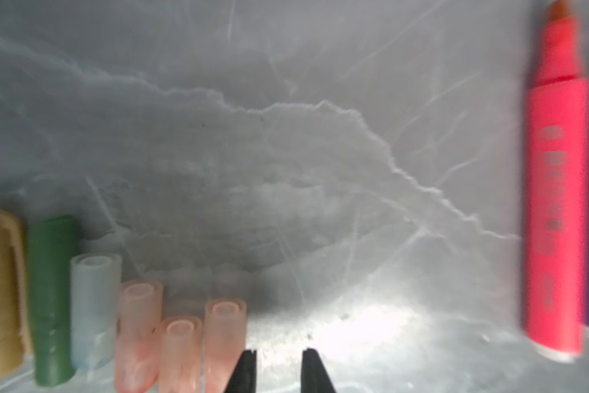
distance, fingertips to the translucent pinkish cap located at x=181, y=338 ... 0.037 m
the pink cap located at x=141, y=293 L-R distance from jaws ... Left: 0.049 m
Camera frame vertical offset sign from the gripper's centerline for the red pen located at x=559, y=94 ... Up
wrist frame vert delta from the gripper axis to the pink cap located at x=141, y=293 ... Up: 0.014 m
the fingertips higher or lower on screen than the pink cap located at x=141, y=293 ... Lower
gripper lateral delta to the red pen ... Right: 0.098 m
